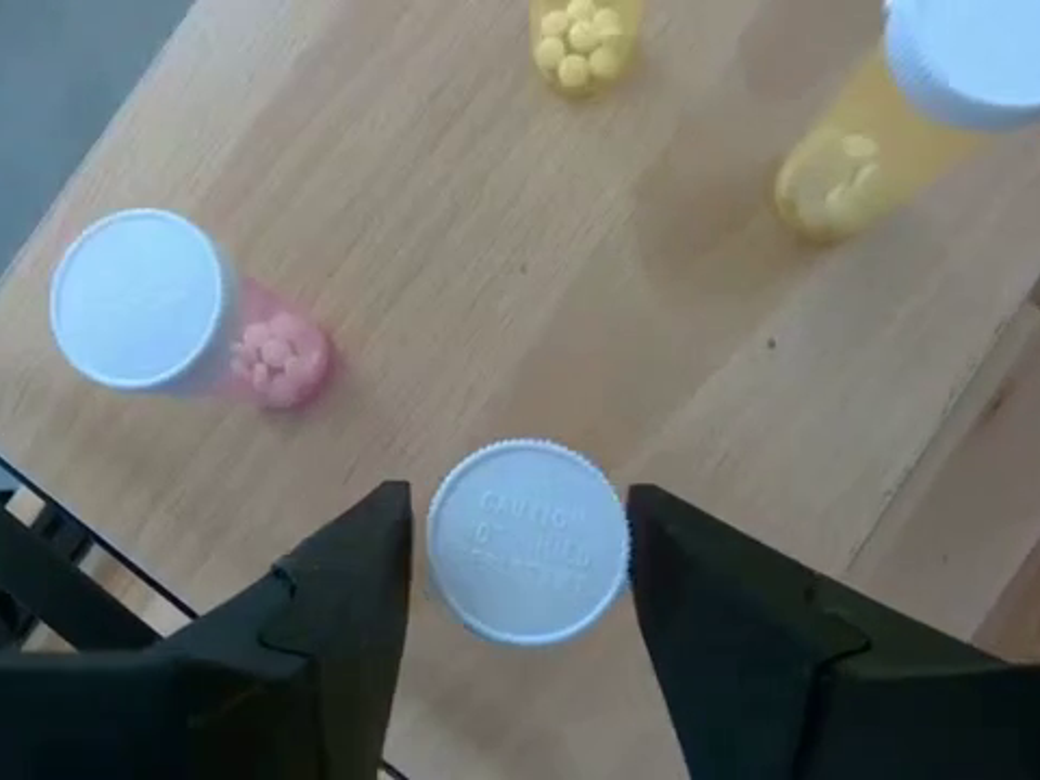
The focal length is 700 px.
If the yellow medicine bottle at (980, 63) shifted slightly left in the frame, would the horizontal distance between the yellow medicine bottle at (980, 63) and the white cap at (529, 518) shrink? -> yes
If a robot correctly reported which side of the white cap at (529, 518) the yellow medicine bottle at (980, 63) is on, what did it report, right or left? -> right
